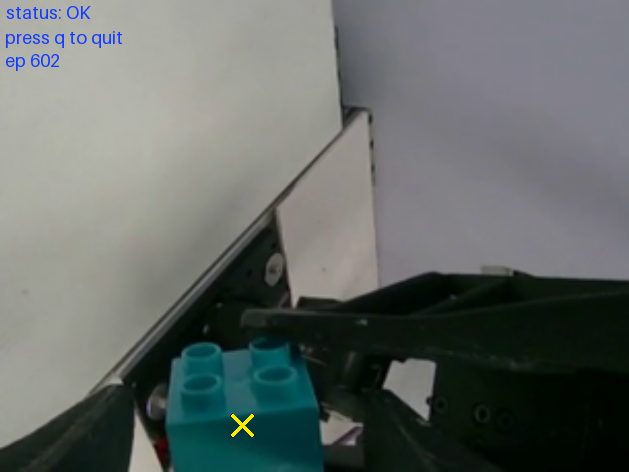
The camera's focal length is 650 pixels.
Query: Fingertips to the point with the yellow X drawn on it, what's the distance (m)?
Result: Around 0.018 metres
